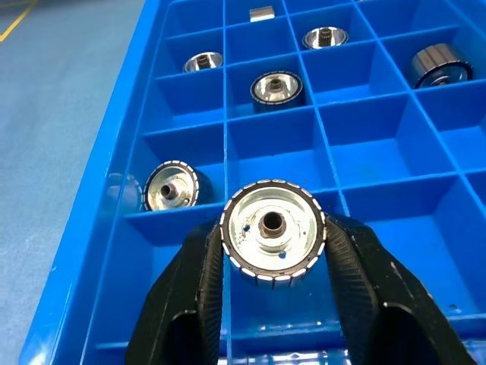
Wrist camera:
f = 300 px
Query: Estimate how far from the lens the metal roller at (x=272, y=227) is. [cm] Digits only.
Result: 11.1
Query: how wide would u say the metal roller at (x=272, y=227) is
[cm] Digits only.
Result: 3.9
